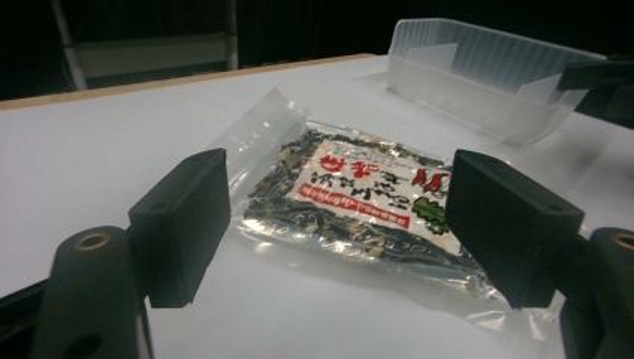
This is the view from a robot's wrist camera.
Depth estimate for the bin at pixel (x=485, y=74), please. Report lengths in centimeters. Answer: approx. 47.2 centimeters
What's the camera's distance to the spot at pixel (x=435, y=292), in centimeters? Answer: approx. 19.3 centimeters
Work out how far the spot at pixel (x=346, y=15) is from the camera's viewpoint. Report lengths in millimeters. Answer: approx. 1355 millimeters
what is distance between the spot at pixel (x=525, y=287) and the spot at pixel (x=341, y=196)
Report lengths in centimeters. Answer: approx. 15.8 centimeters
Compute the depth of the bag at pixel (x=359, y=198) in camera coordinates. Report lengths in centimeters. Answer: approx. 23.1 centimeters
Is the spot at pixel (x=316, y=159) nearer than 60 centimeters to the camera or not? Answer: yes
